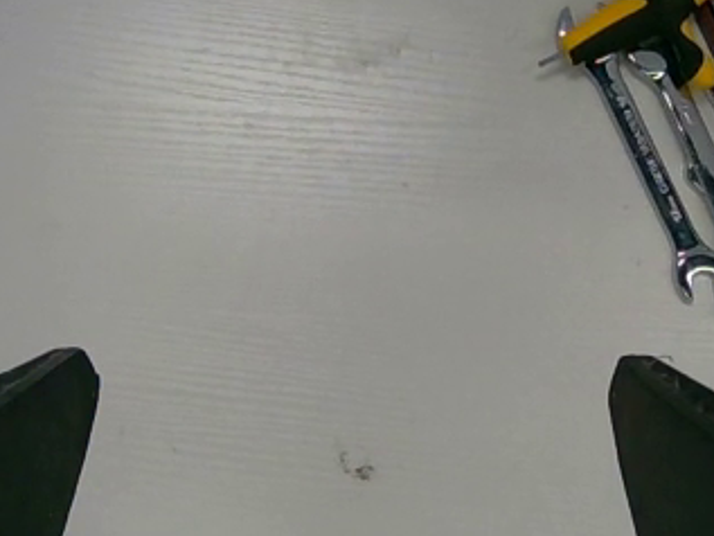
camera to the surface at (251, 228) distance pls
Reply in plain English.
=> Approximately 15.6 inches.
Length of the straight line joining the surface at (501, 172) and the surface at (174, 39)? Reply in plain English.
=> roughly 6.3 inches
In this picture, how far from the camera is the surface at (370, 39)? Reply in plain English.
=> Its depth is about 15.9 inches.
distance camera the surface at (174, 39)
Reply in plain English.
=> Close to 15.8 inches.
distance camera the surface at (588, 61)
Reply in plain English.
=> The depth is 15.6 inches.
